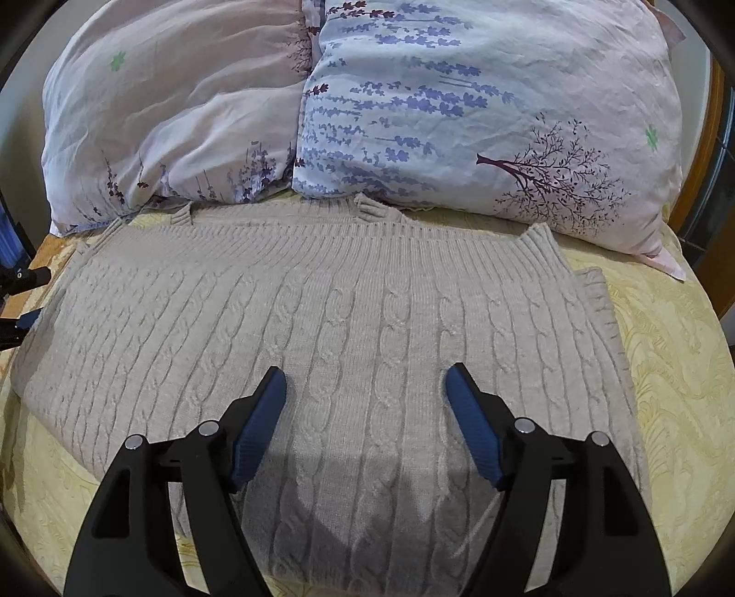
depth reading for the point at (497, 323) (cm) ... 13.5
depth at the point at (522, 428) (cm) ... 6.9
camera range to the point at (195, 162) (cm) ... 20.4
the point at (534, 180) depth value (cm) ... 16.8
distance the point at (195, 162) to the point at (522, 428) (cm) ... 29.5
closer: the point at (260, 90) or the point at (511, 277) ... point at (511, 277)
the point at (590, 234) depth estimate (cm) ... 18.7
